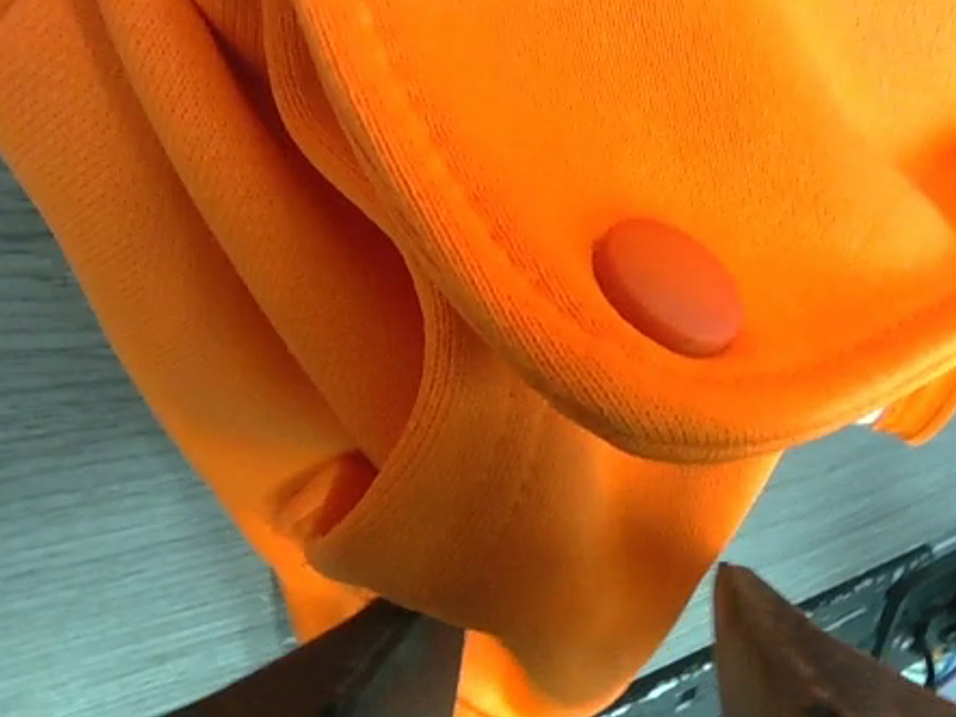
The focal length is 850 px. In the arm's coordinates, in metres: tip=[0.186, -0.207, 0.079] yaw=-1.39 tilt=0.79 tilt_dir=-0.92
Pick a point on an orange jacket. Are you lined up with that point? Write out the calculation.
Orange jacket: at (480, 264)
Going straight down, the gripper lands at: (390, 435)
Offset right in the image ≈ -0.039 m, after correcting for the viewing angle (in raw pixels, the point is right of the landing spot)
Offset up in the image ≈ 0.071 m
Image right, in the arm's axes = (cos(yaw), sin(yaw)) = (cos(-1.39), sin(-1.39)) = (0.180, -0.984)
Image up, in the arm's axes = (-sin(yaw), cos(yaw)) = (0.984, 0.180)
Move = offset right × image right + offset up × image up = -0.039 × (0.180, -0.984) + 0.071 × (0.984, 0.180) = (0.063, 0.051) m
New position = tip + move = (0.186, -0.207) + (0.063, 0.051) = (0.249, -0.156) m
Distance to move = √(0.063² + 0.051²) = 0.081 m
Lined up (within 0.02 m)? 0.081 ≥ 0.02, so no
